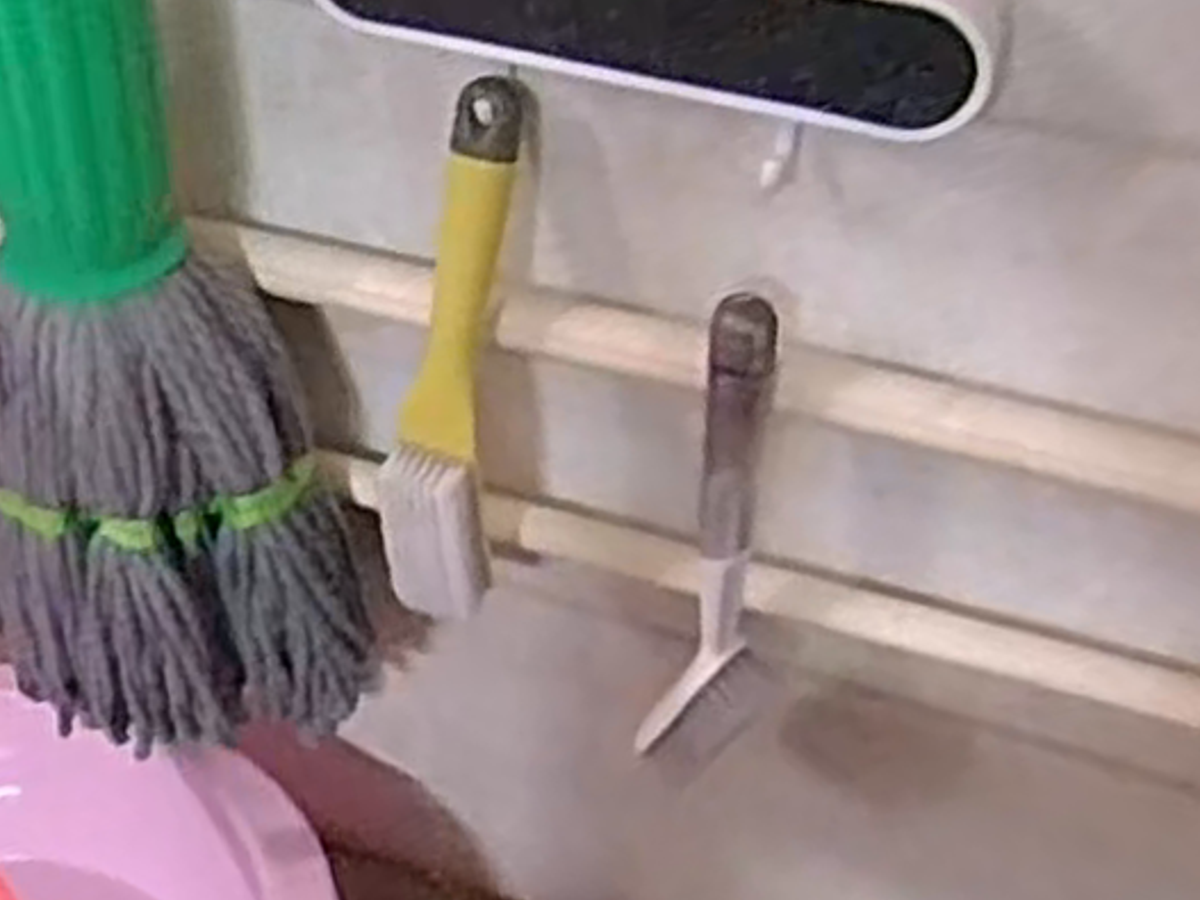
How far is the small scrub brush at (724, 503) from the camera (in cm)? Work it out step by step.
Edge pixels: (768, 298), (682, 776)
Physical size across the view ≈ 18.6 cm
Apparent size = √((768 − 682)² + (776 − 298)²) = 486 px
Focal length ≈ 1650 px
Depth = focal length × physical size ÷ apparent size = 1650 × 18.6 ÷ 486 = 63.1 cm
